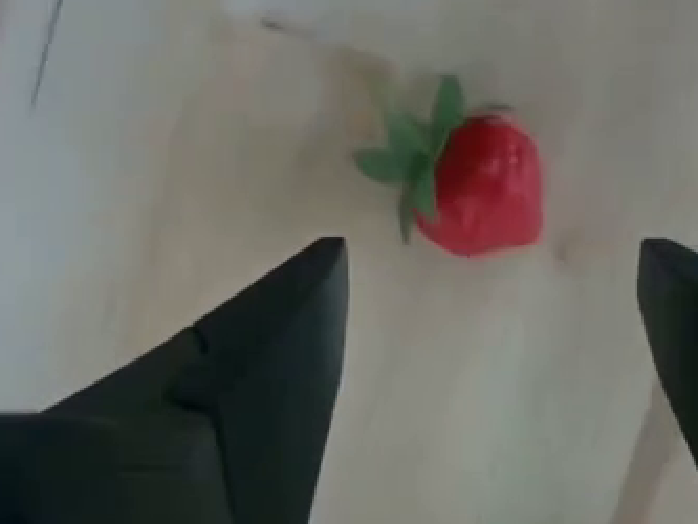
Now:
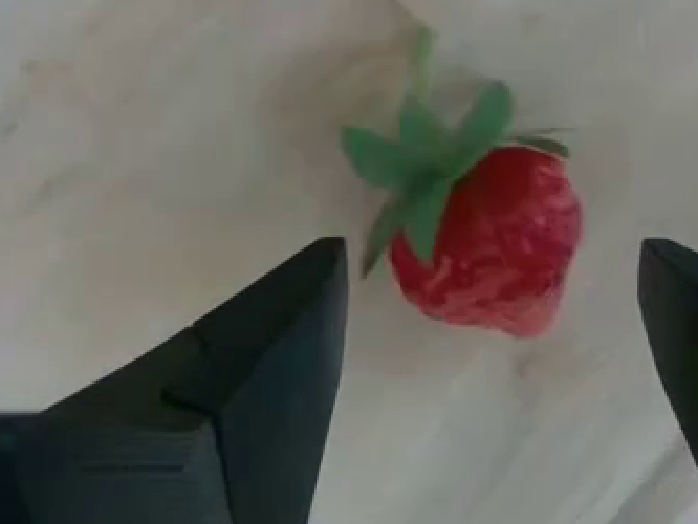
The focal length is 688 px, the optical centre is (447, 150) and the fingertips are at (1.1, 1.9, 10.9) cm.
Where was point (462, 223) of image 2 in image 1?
[453, 187]
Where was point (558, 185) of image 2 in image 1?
[512, 133]
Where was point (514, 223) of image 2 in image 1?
[492, 171]
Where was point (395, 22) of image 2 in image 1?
[353, 66]
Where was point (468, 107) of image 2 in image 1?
[432, 102]
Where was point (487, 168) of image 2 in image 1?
[456, 143]
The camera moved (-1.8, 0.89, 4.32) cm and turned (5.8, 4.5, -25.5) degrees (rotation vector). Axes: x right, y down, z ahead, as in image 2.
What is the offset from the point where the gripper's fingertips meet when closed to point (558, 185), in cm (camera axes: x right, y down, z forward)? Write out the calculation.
In image 1: (512, 133)
Lens distortion: small
Without the rotation = (512, 133) rotated by (-5.8, -4.5, 25.5) degrees = (445, 218)
Shift in x = 445 - 558 = -113 px
Pixels from centre = 445 - 447 = -2 px
Depth = (focal length × move right - pixels from centre × move ahead) / shift = (688 × (-1.8) - (-2) × 4.32) / (-113) = (-1238.4 - (-8.64)) / (-113) = -1229.76 / (-113) = 10.9 cm
Right of the camera = (x - centre x) × depth / focal length = (558 - 447) × 10.9 / 688 = 1.8 cm
Down from the camera = (y - centre y) × depth / focal length = (185 - 150) × 10.9 / 688 = 0.6 cm
Offset = (right, down, depth) - fingertips = (1.8, 0.6, 10.9) - (1.1, 1.9, 10.9) = (0.7, -1.3, 0.0) cm
Between the fingers? maybe
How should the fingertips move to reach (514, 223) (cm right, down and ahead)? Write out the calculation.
In image 1: (492, 171)
Lens distortion: small
Without the rotation = (492, 171) rotated by (-5.8, -4.5, 25.5) degrees = (411, 244)
Shift in x = 411 - 514 = -103 px
Pixels from centre = 411 - 447 = -36 px
Depth = (focal length × move right - pixels from centre × move ahead) / shift = (688 × (-1.8) - (-36) × 4.32) / (-103) = (-1238.4 - (-155.52)) / (-103) = -1082.88 / (-103) = 10.5 cm
Right of the camera = (x - centre x) × depth / focal length = (514 - 447) × 10.5 / 688 = 1.0 cm
Down from the camera = (y - centre y) × depth / focal length = (223 - 150) × 10.5 / 688 = 1.1 cm
Offset = (right, down, depth) - fingertips = (1.0, 1.1, 10.5) - (1.1, 1.9, 10.9) = (-0.1, -0.8, -0.4) cm
Between the fingers? yes
